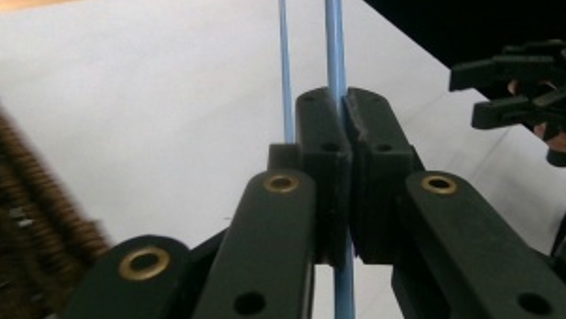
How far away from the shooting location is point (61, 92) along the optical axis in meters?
0.332

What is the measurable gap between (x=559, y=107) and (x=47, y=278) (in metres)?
0.351

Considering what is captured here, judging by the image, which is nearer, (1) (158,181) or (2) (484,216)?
(2) (484,216)

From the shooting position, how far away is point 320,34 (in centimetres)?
51.0

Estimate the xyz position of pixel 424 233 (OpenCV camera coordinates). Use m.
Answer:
(0.025, 0.013, 0.070)

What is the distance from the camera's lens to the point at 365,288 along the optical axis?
308 millimetres

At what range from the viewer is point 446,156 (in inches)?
17.24

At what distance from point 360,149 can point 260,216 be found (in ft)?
0.102

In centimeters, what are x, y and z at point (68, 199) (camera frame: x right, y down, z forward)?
(-8.3, 1.6, 16.4)

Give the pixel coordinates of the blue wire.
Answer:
[331,19]

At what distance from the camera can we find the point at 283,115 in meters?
0.398

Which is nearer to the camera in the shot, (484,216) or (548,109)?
(484,216)

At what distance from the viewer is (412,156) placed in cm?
8.5

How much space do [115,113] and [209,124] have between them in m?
0.075

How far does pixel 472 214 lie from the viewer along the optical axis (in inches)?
2.73

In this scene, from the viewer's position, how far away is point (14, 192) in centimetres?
20.9

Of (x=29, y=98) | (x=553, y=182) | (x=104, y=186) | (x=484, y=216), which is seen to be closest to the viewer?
(x=484, y=216)

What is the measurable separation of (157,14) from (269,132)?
180 mm
